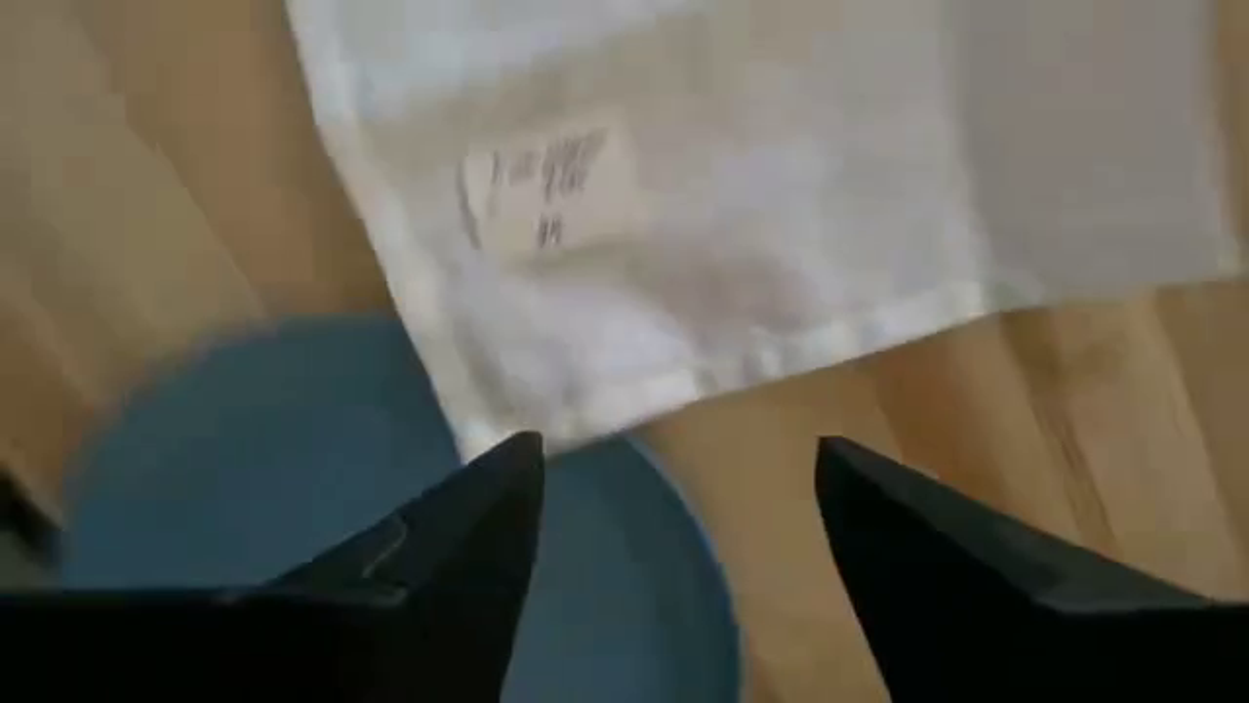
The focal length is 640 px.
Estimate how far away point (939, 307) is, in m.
0.208
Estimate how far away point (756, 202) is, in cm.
20.5
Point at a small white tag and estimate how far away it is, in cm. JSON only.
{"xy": [553, 196], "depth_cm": 21.0}
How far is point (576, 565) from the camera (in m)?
0.236
